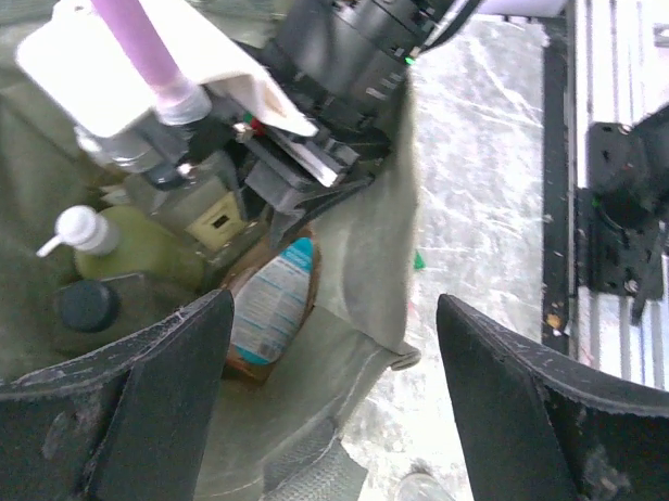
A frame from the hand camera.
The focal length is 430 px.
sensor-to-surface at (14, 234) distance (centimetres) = 30
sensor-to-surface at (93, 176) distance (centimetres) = 35
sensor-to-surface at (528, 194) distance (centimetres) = 47
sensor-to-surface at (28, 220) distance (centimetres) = 32
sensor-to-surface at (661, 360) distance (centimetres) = 41
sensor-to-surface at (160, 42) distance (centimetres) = 11
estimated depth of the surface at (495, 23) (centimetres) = 54
